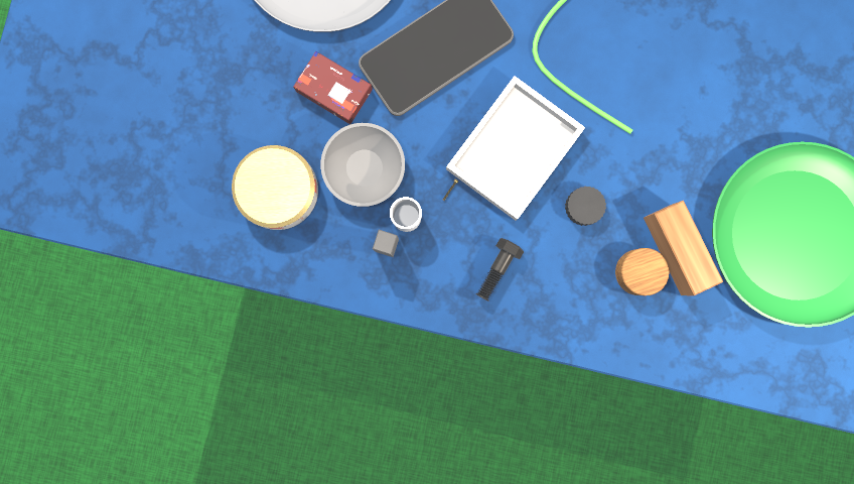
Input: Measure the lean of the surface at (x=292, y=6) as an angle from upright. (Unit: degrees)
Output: 90°
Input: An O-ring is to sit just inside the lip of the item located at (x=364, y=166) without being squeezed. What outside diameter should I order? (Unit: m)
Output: 0.080 meters
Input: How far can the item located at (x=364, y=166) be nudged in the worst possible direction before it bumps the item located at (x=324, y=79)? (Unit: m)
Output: 0.007 meters
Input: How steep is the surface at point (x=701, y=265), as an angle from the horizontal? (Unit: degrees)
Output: 0°
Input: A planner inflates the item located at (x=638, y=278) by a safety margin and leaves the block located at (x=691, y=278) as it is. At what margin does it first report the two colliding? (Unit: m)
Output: 0.006 meters
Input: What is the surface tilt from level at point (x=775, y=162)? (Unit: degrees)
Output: 24°
